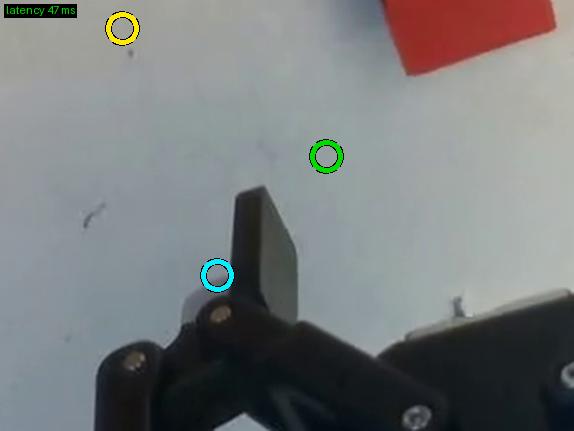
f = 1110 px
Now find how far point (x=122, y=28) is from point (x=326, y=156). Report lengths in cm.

Approximately 8.9 cm.

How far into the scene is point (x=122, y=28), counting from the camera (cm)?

It's 41.2 cm away.

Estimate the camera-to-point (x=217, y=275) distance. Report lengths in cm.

Close to 47.0 cm.

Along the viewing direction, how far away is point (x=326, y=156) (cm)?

Somewhere near 43.5 cm.

